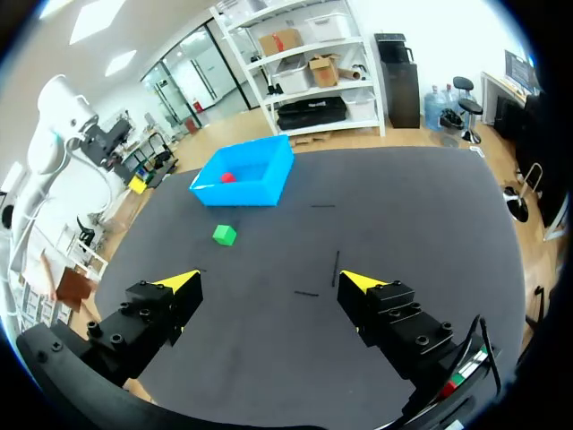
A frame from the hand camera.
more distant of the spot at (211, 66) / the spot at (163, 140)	spot at (163, 140)
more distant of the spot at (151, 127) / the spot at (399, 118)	spot at (151, 127)
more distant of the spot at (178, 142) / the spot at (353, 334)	spot at (178, 142)
